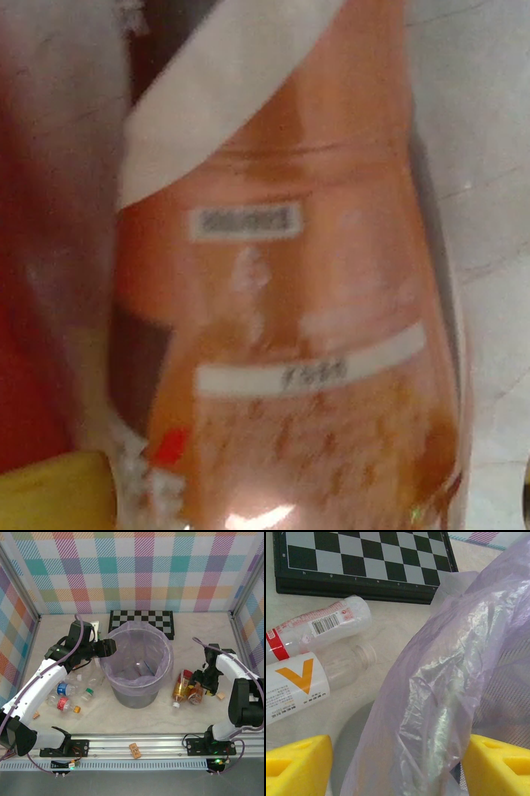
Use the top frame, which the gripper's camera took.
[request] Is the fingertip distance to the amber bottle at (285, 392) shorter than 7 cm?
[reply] yes
